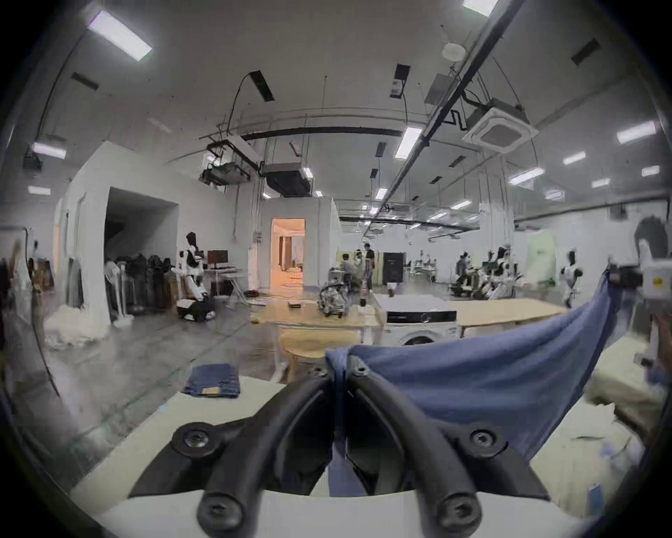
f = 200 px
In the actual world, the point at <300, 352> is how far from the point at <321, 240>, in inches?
198.1 in
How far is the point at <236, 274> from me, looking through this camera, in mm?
5270 mm
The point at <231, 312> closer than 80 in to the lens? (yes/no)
No
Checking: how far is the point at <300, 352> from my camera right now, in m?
1.523 m
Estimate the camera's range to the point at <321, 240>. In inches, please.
247.7 in
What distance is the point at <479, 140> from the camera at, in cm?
232.6 cm
